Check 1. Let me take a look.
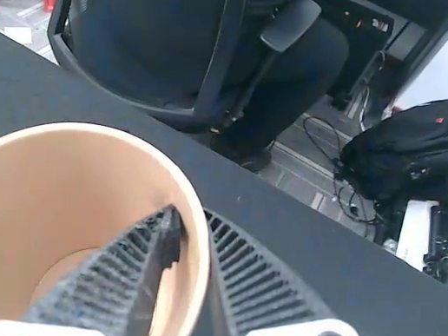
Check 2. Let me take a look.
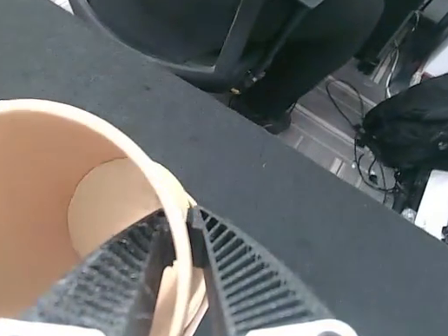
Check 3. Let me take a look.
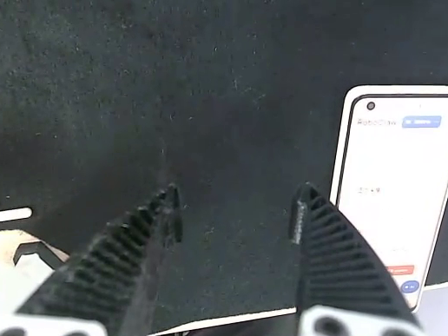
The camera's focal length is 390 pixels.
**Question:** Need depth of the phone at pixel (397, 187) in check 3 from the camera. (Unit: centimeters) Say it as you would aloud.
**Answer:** twenty-seven centimetres

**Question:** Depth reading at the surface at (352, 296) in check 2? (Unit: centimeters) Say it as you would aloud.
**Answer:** thirty-five centimetres

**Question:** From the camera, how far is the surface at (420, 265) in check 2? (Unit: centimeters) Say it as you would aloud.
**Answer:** thirty-eight centimetres

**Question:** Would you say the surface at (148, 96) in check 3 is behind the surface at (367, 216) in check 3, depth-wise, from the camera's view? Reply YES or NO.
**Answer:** NO

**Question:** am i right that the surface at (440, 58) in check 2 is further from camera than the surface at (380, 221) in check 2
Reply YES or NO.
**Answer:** YES

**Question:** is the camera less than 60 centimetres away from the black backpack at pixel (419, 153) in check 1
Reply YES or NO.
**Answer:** NO

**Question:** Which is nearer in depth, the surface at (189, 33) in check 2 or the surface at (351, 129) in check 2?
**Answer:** the surface at (189, 33) in check 2

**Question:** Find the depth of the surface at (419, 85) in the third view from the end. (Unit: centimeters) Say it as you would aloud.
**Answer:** one hundred centimetres

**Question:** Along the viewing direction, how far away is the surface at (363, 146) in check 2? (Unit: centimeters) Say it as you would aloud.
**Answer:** ninety-two centimetres

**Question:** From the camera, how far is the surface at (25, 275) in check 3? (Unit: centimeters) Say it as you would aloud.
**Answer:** twenty-three centimetres

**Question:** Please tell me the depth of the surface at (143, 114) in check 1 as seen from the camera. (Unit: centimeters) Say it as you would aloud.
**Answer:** forty-five centimetres

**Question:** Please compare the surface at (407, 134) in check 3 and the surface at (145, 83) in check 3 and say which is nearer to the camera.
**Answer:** the surface at (145, 83) in check 3

